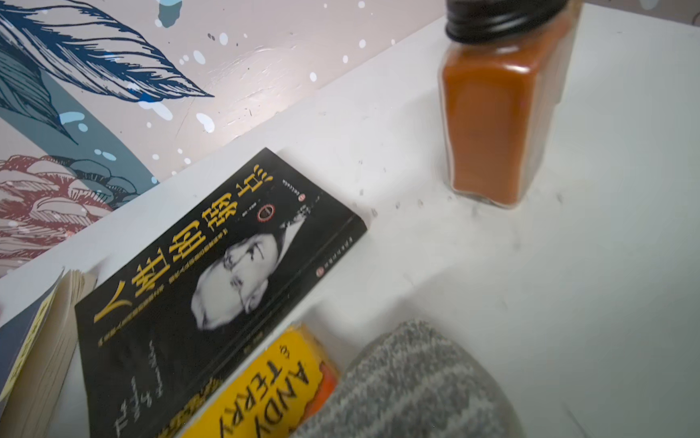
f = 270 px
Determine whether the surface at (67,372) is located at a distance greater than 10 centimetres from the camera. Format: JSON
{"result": true}
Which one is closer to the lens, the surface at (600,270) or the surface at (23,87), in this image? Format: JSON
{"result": "surface at (600,270)"}
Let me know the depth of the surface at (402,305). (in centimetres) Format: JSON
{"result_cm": 15.8}
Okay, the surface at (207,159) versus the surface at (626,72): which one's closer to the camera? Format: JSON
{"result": "surface at (626,72)"}
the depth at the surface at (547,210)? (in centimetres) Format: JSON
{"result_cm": 16.6}
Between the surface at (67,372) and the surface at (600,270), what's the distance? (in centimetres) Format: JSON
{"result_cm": 39.5}
